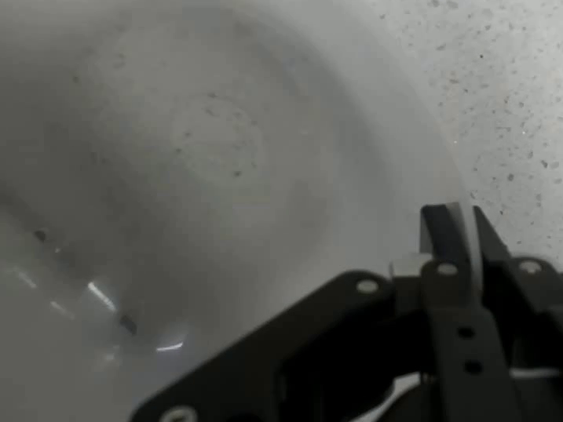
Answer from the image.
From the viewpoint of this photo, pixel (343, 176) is 23.0cm away.
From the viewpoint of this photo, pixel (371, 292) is 11.5cm away.
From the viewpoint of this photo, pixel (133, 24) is 21.7cm away.
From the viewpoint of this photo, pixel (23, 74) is 23.1cm away.
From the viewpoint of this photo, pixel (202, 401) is 9.1cm away.
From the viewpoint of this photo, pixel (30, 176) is 25.6cm away.
